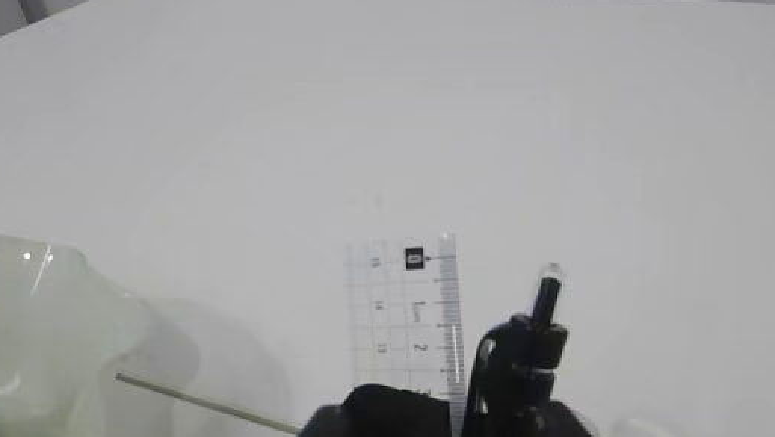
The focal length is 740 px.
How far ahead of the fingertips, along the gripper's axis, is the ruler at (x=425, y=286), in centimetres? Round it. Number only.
5
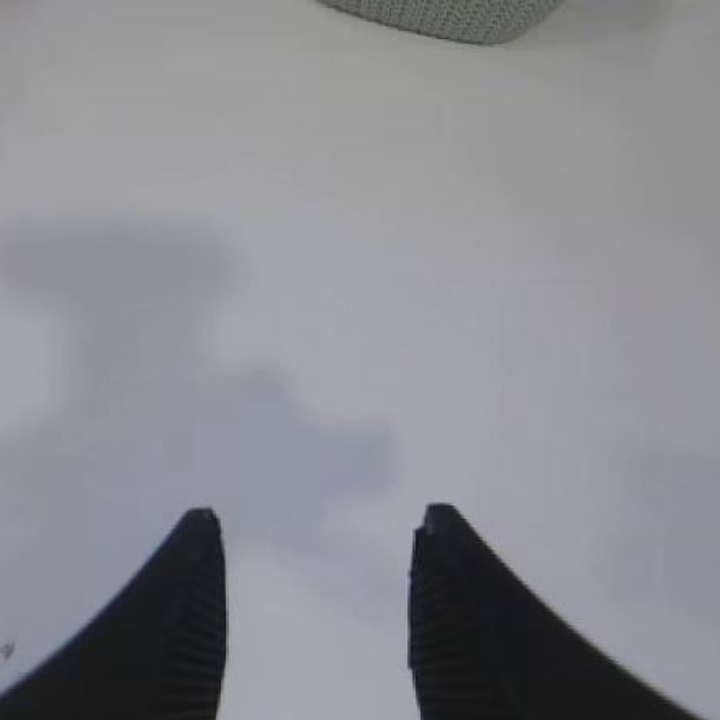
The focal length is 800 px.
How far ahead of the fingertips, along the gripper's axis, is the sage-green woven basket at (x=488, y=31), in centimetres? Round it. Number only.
30
